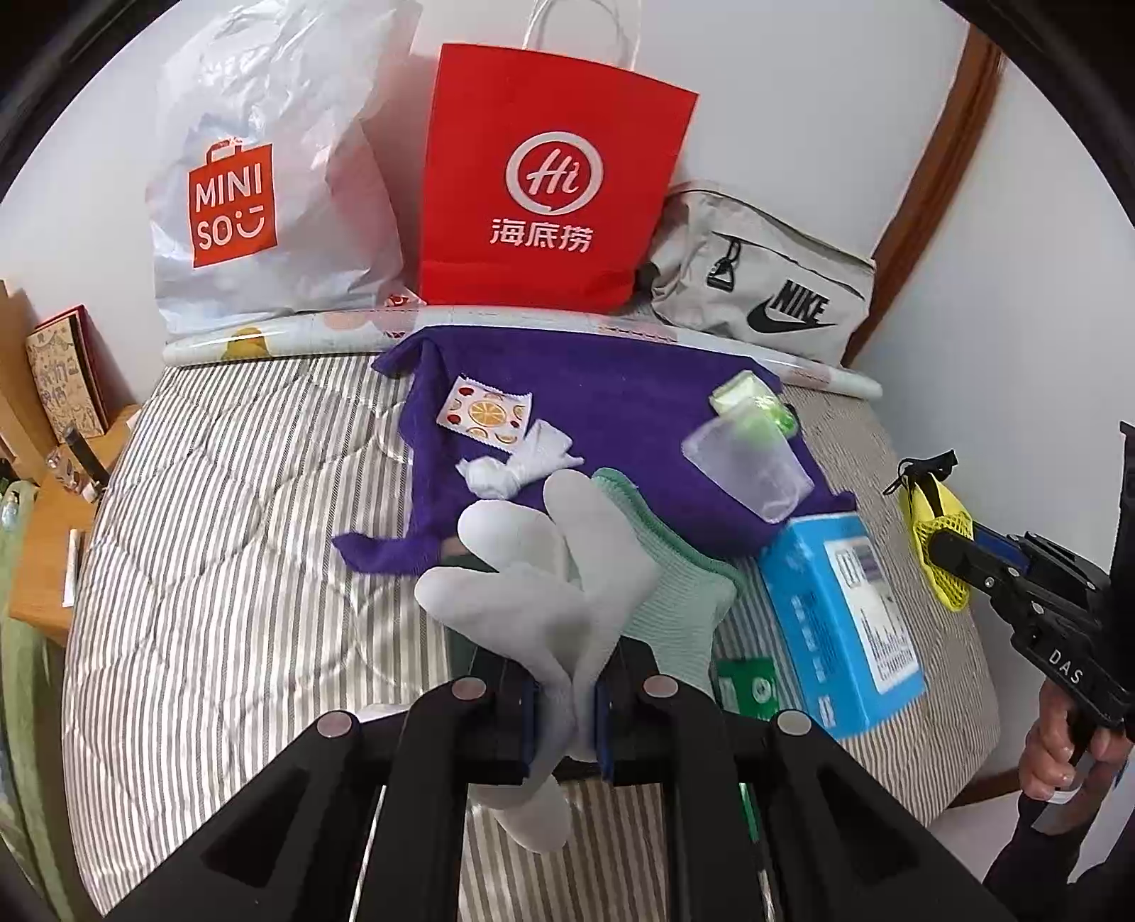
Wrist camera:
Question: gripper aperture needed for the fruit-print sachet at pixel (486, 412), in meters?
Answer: Approximately 0.066 m.

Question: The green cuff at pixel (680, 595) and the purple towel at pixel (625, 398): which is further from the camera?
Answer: I think the purple towel.

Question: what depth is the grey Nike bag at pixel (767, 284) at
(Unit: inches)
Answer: Its depth is about 16.2 in.

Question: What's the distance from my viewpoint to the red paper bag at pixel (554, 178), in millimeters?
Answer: I'd say 313 mm.

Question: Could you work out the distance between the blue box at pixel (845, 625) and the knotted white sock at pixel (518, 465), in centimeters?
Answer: Around 24.2 cm, point to point.

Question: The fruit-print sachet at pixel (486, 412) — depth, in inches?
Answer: Approximately 12.7 in.

